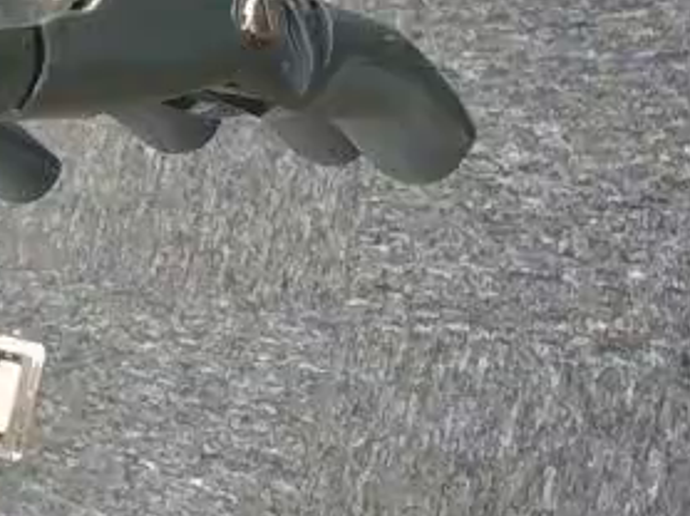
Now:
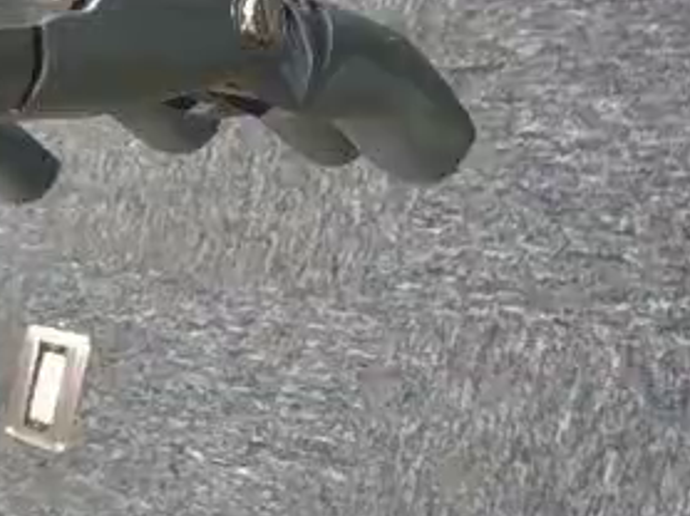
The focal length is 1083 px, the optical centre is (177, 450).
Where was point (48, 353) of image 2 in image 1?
[3, 361]
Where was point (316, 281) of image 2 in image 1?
[267, 296]
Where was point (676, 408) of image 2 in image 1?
[612, 426]
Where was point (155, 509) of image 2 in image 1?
out of view
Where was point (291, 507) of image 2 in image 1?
out of view
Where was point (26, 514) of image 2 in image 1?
out of view
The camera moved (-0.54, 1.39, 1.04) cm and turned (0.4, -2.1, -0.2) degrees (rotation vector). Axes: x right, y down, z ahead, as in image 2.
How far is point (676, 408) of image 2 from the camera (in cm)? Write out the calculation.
In image 1: (612, 426)
Lens distortion: small
Corrected for the turn = (612, 426) rotated by (-0.4, 2.1, 0.2) degrees = (659, 435)
Disparity in y = 435 - 408 = 27 px
Pixels from centre = 435 - 450 = -15 px
Depth = (focal length * move down - pixels from centre * move ahead) / disparity = (1083 * 1.39 - (-15) * 1.04) / 27 = (1505.37 - (-15.6)) / 27 = 1520.97 / 27 = 56.3 cm
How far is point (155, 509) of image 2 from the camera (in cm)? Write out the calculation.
In image 1: out of view, so can't triangulate
Depth ~ 89.5 cm
